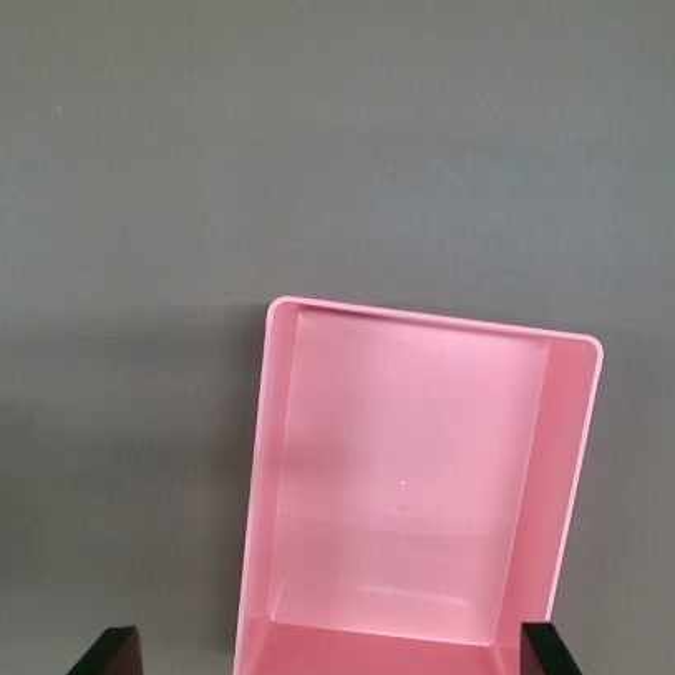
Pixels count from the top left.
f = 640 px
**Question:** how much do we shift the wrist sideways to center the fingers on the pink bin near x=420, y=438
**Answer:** 5.6cm to the right.

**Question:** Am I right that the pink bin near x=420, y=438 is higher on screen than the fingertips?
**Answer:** Yes.

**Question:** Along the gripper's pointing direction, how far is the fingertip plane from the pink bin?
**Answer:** 40.3cm.

